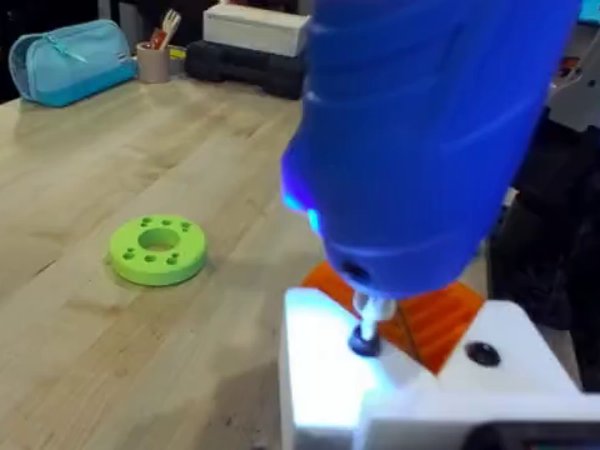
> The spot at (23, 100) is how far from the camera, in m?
The camera is separated from the spot at (23, 100) by 0.689 meters.
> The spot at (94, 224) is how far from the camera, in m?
The camera is separated from the spot at (94, 224) by 0.458 meters.
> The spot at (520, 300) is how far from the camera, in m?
The camera is separated from the spot at (520, 300) by 0.442 meters.
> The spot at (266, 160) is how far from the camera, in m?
The camera is separated from the spot at (266, 160) by 0.633 meters.
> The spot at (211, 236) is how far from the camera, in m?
The camera is separated from the spot at (211, 236) by 0.470 meters.
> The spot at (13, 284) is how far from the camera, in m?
The camera is separated from the spot at (13, 284) by 0.372 meters.
